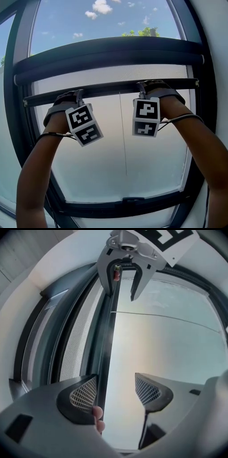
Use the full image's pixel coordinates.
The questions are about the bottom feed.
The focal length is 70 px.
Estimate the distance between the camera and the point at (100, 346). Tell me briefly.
10.1 cm.

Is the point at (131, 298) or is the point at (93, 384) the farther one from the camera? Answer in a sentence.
I'd go with the point at (131, 298).

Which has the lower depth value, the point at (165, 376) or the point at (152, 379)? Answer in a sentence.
That would be the point at (152, 379).

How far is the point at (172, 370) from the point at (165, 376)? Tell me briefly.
2.3 cm

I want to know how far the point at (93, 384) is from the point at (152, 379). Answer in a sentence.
That's roughly 6.9 cm.

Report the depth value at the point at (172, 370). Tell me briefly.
13.5 cm, roughly.

